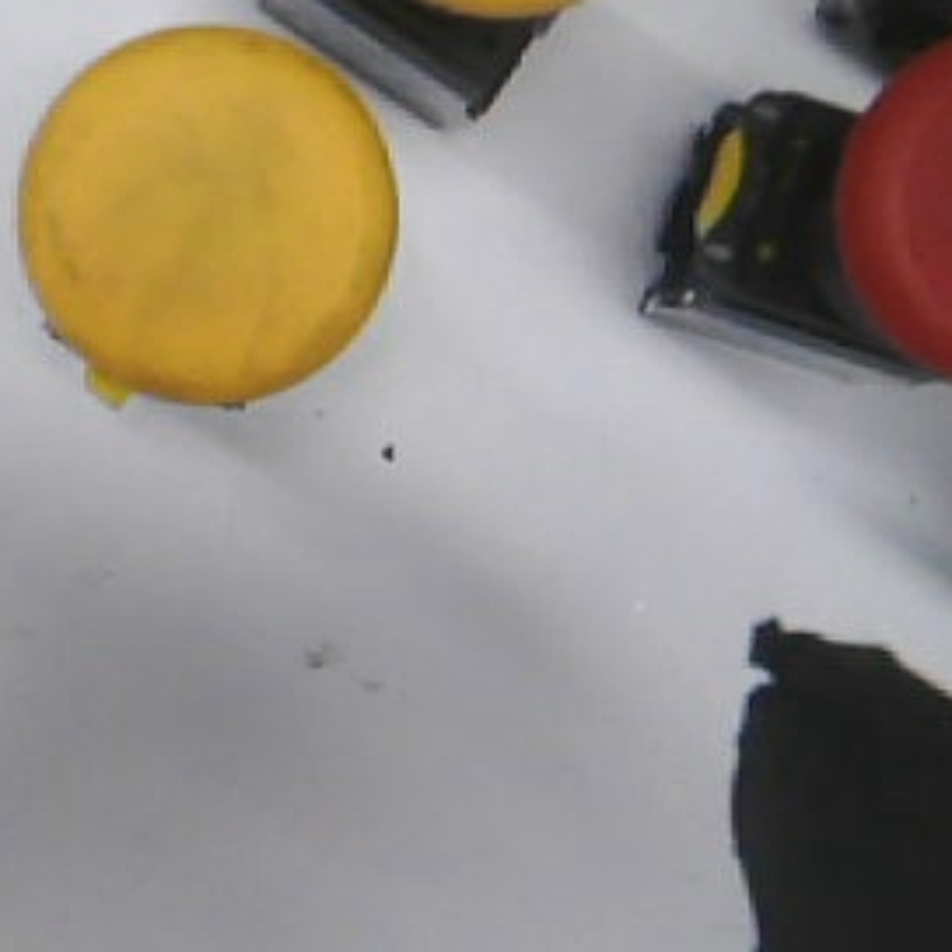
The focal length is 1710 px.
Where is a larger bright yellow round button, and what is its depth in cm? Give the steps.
Location: (211, 222)
Opposite edges: (22, 217), (397, 217)
Size in pixels = 397 - 22 = 375 px
True size ≈ 3.7 cm
Depth = focal length × true size / size in pixels = 1710 × 3.7 / 375 = 16.9 cm
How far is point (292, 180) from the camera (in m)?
0.17
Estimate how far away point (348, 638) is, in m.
0.24
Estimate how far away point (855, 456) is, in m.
0.25
